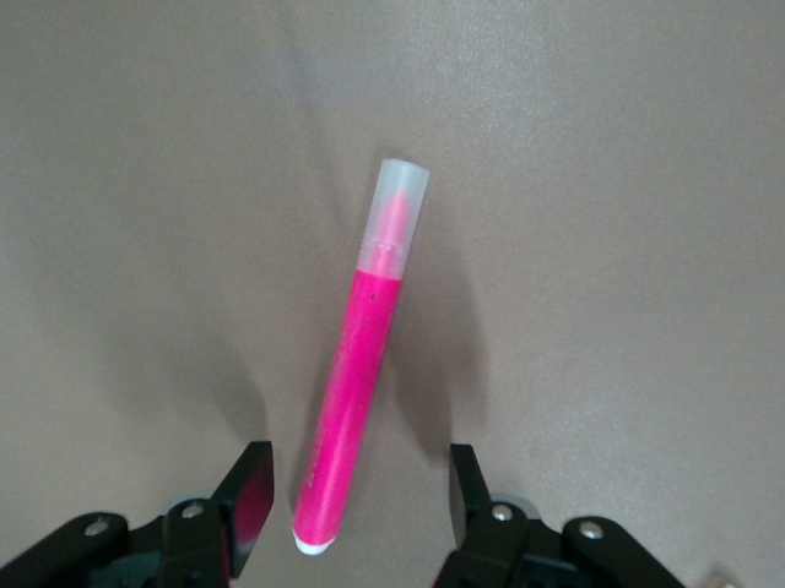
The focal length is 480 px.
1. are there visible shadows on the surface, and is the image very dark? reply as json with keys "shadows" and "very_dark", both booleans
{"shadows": true, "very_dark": false}
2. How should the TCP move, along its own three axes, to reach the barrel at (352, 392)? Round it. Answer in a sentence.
Reaching the barrel at (352, 392) means the fingers travel 0 centimeters left, 3 centimeters up and 1 centimeter back.
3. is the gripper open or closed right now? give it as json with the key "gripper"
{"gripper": "open"}
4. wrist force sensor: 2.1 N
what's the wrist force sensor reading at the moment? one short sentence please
the wrist force sensor reads 2.1 N.
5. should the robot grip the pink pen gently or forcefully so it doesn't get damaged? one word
gently
